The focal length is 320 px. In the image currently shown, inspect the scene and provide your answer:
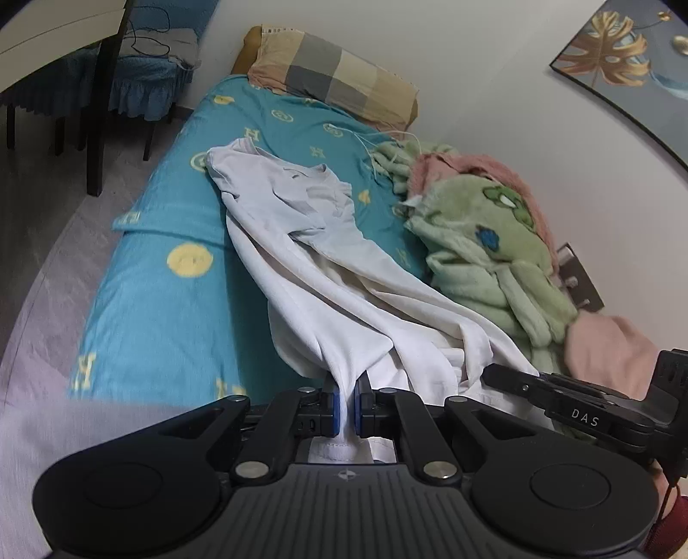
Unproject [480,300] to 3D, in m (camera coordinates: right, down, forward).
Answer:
(0.267, 0.000, 0.611)

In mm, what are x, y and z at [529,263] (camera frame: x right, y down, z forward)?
(386, -77, 601)

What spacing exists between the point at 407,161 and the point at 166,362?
0.90 meters

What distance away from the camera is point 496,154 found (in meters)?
1.21

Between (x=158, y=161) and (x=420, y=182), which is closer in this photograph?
(x=420, y=182)

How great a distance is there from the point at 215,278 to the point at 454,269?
450 millimetres

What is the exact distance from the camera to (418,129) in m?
1.50

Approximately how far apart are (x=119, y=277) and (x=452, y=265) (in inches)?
25.10

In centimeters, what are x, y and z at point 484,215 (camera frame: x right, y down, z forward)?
(31.0, -19.2, 66.6)

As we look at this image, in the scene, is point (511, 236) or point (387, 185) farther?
point (387, 185)

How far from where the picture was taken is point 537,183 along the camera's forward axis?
1.00 metres

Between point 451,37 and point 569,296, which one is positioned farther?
point 451,37

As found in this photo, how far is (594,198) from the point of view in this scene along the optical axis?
2.575 feet

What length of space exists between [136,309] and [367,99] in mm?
1170

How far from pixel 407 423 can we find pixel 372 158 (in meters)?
1.07

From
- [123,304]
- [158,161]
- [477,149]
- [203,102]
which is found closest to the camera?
[123,304]

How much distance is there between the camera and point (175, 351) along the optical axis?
351 mm

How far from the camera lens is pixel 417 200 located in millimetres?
832

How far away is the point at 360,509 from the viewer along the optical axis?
50mm

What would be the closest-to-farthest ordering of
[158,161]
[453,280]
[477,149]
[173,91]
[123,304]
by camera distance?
1. [123,304]
2. [453,280]
3. [173,91]
4. [158,161]
5. [477,149]

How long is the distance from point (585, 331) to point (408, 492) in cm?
64.5

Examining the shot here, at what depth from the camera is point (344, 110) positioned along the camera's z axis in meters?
1.08

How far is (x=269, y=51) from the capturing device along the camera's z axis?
0.94m
